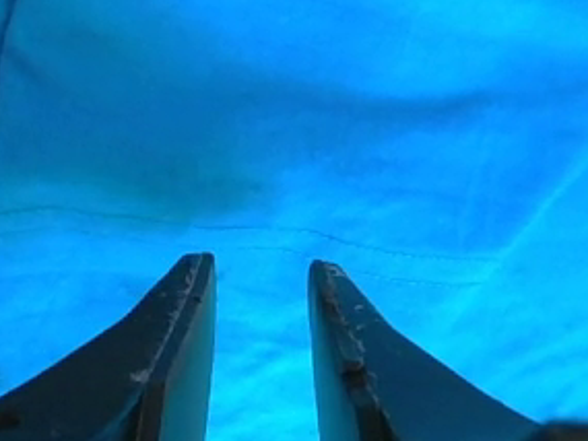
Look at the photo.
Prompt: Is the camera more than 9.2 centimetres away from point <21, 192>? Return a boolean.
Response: True

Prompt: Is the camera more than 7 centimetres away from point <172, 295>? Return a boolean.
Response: True

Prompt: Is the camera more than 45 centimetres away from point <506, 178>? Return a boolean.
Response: False

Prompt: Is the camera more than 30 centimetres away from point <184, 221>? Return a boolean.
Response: False

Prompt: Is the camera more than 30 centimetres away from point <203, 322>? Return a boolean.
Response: False

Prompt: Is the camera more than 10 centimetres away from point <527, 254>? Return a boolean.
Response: True

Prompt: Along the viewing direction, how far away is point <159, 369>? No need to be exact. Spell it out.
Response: Nine centimetres.

